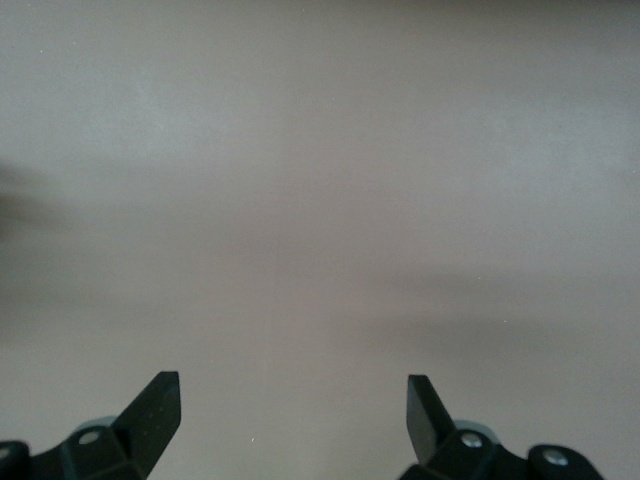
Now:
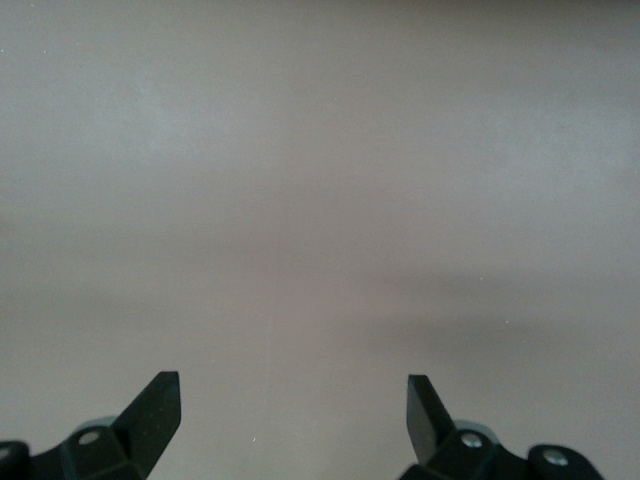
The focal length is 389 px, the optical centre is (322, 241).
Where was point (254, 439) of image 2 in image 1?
[252, 439]
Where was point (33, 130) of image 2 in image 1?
[30, 130]
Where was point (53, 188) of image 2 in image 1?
[50, 188]
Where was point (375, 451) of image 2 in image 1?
[373, 451]
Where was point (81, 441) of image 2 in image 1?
on the gripper
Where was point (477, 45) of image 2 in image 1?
[475, 45]
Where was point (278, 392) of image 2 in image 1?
[276, 392]
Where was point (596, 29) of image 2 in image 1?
[593, 29]
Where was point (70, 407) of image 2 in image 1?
[68, 408]
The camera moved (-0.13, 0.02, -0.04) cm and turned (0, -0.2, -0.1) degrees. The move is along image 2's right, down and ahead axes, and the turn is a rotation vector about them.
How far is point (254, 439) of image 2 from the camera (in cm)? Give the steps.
Match in image 1: (252, 439)
Lens distortion: small
With the camera's turn undone = (252, 439) rotated by (0, 0.2, 0.1) degrees = (253, 439)
Shift in x = 253 - 254 = -1 px, too small to triangulate
Depth ≈ 60.1 cm
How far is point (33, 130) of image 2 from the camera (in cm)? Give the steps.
Match in image 1: (30, 130)
Lens distortion: small
With the camera's turn undone = (30, 130) rotated by (0, 0.2, 0.1) degrees = (32, 130)
Shift in x = 32 - 33 = -1 px, too small to triangulate
Depth ≈ 52.3 cm
